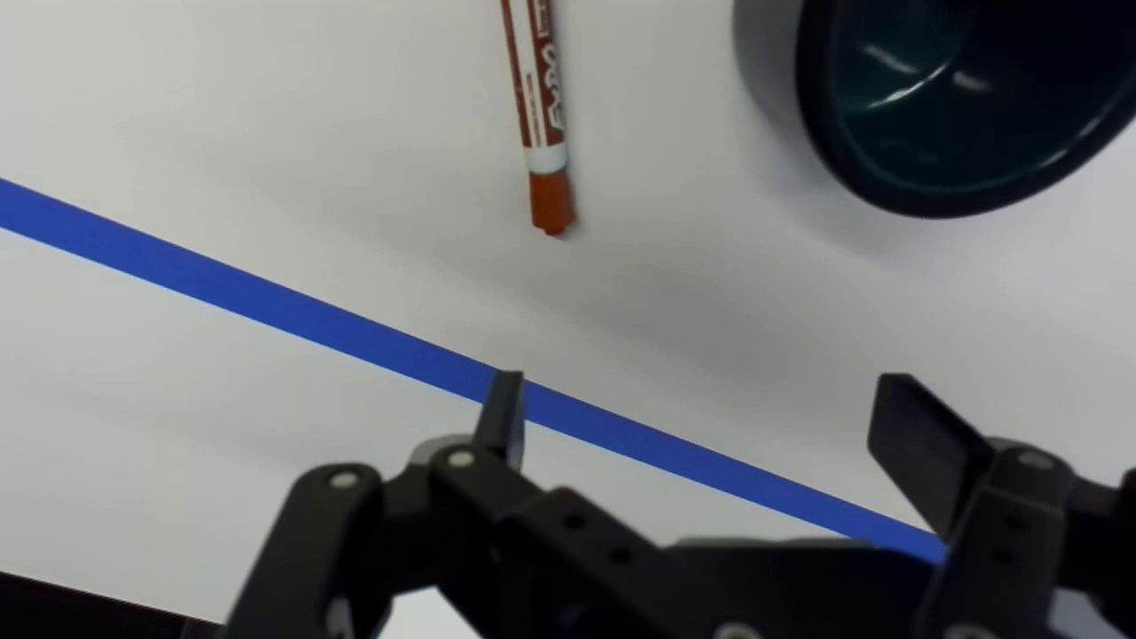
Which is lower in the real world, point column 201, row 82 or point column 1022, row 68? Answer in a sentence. The one that's lower is point column 201, row 82.
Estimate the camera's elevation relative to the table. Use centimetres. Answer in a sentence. The lens's height over the table is 26.6 centimetres.
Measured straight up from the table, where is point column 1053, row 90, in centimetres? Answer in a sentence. Measured up from the table, point column 1053, row 90 is at 6.8 centimetres.
